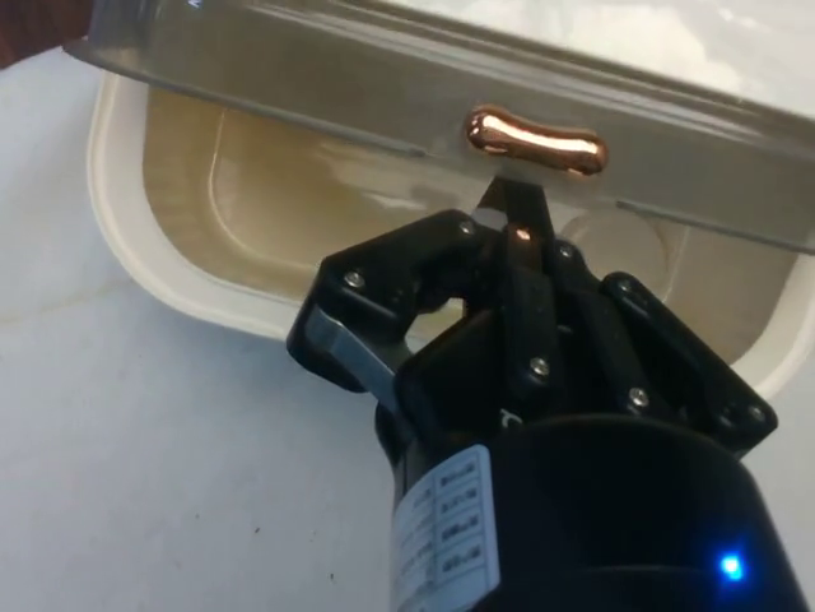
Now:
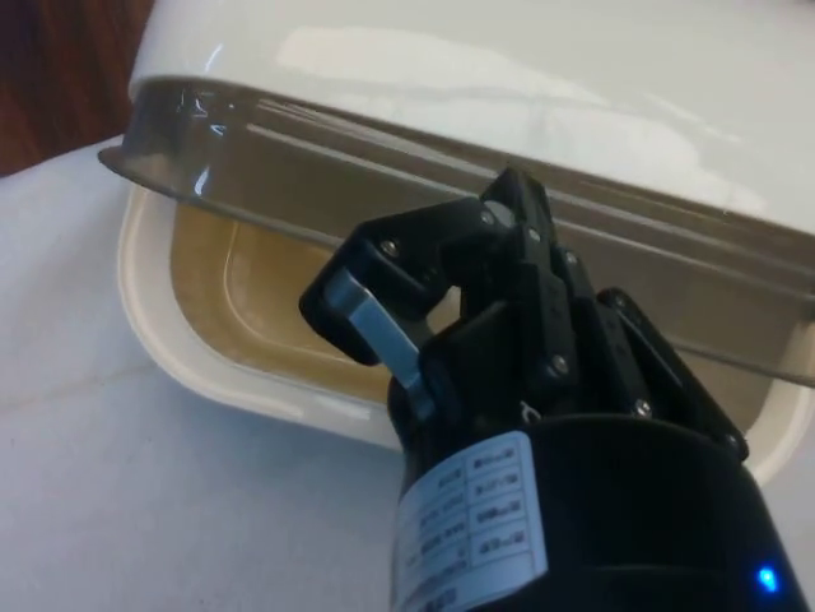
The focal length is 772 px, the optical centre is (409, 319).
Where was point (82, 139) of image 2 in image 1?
[55, 35]
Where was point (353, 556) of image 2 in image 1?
[351, 473]
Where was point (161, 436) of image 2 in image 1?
[151, 353]
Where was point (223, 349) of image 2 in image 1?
[207, 265]
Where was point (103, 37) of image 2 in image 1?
out of view
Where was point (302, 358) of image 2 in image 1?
[294, 273]
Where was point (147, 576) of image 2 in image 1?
[143, 493]
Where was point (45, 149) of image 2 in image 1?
[15, 49]
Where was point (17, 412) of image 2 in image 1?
[2, 329]
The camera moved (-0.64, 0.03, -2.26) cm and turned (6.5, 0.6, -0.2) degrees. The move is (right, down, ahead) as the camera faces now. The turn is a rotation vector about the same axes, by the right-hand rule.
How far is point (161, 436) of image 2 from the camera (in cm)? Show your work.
Match in image 1: (151, 353)
Lens distortion: small
With the camera's turn undone = (151, 353) rotated by (-6.5, -0.6, 0.2) degrees = (139, 441)
Disparity in x = 139 - 161 = -22 px
Pixels from centre = 139 - 409 = -270 px
Depth = (focal length * move right - pixels from centre * move ahead) / disparity = (772 * (-0.64) - (-270) * (-2.26)) / (-22) = (-494.08 - 610.2) / (-22) = -1104.28 / (-22) = 50.2 cm
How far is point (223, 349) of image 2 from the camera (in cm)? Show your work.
Match in image 1: (207, 265)
Lens distortion: small
With the camera's turn undone = (207, 265) rotated by (-6.5, -0.6, 0.2) degrees = (199, 352)
Disparity in x = 199 - 223 = -24 px
Pixels from centre = 199 - 409 = -210 px
Depth = (focal length * move right - pixels from centre * move ahead) / disparity = (772 * (-0.64) - (-210) * (-2.26)) / (-24) = (-494.08 - 474.6) / (-24) = -968.68 / (-24) = 40.4 cm
